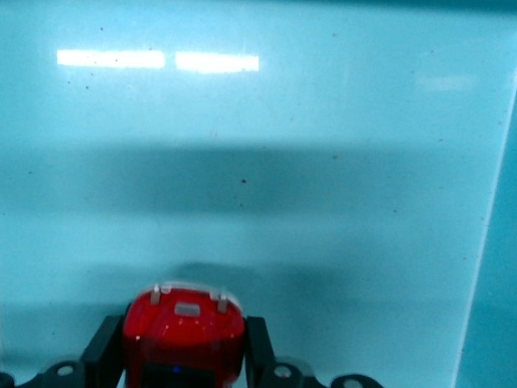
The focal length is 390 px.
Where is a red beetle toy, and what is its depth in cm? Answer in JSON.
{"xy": [182, 360], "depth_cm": 12.6}
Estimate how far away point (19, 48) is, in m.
0.152
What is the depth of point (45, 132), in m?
0.159
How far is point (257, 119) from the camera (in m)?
0.160
